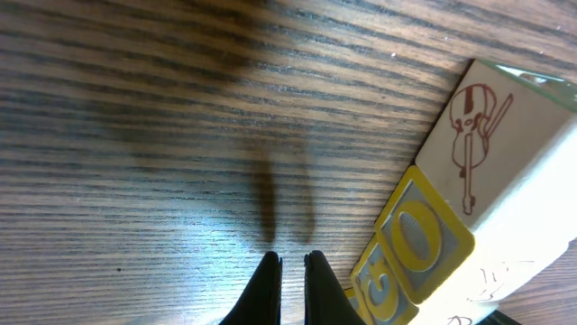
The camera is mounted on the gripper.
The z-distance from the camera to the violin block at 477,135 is 2.5 inches.
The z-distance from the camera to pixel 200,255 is 3.7 inches.
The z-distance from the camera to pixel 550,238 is 2.6 inches.
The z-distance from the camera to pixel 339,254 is 4.3 inches.
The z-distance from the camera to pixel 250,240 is 3.7 inches.
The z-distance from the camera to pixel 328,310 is 2.4 inches.
